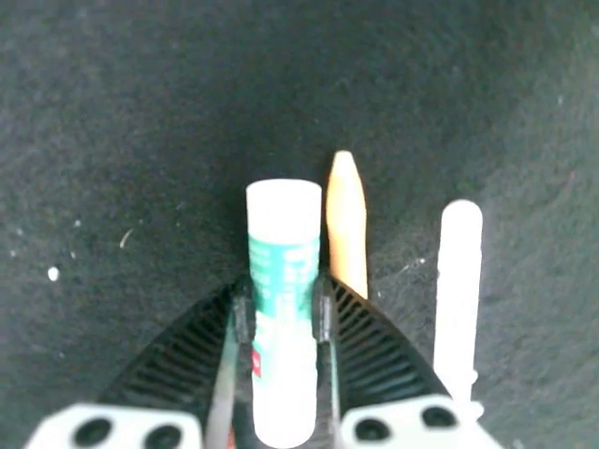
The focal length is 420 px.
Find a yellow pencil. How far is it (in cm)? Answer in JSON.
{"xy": [346, 203], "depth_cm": 12.9}
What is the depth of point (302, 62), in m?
0.121
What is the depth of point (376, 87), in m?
0.125
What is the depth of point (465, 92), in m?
0.127
